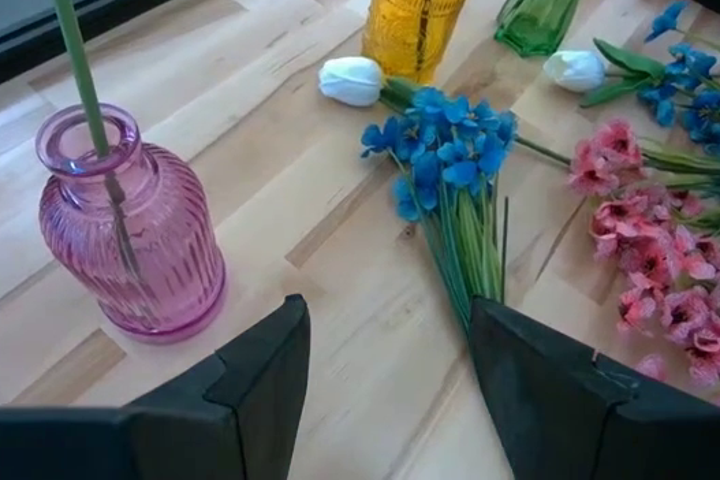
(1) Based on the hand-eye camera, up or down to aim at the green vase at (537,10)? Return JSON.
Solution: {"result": "up"}
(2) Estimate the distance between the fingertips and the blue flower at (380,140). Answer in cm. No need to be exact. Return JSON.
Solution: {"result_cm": 21}
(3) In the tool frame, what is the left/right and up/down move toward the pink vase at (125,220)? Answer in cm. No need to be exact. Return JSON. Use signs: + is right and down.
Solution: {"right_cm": -9, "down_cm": -1}
